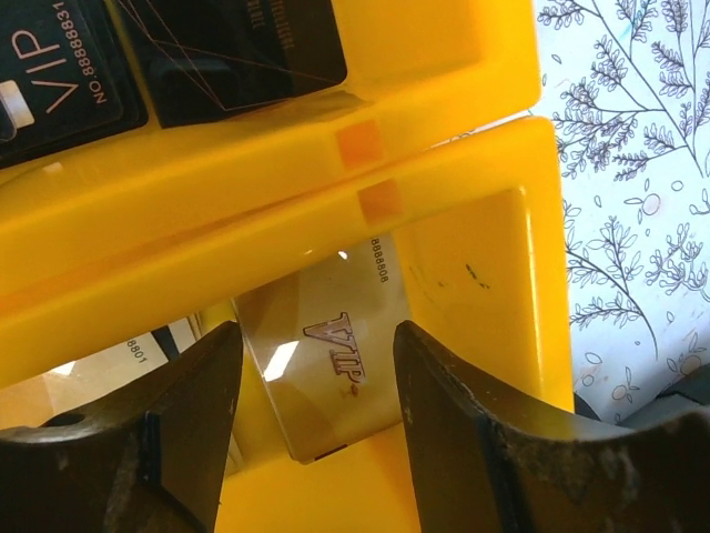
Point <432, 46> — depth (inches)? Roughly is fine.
3 inches

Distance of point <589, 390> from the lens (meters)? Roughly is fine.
0.23 meters

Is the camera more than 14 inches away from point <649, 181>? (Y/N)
N

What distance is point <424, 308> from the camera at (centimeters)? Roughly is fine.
15 centimeters

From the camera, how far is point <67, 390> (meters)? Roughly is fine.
0.14 meters

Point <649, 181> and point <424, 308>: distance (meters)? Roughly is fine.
0.12 meters

